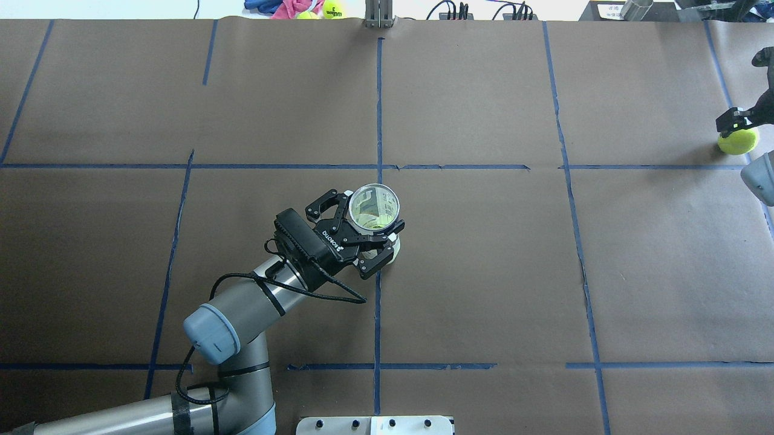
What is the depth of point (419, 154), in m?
0.909
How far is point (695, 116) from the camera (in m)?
0.944
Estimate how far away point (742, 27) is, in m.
1.038
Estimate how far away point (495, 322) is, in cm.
78.8
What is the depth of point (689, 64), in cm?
99.1
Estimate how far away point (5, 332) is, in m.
0.765
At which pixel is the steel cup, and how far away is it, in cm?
(632, 10), 107.9 cm
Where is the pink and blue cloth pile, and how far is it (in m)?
(278, 9), 1.165 m
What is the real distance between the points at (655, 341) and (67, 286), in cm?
110.3
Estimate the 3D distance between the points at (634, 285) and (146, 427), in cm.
84.3
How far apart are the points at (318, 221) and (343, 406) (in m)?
0.338
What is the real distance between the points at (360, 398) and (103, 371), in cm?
45.6
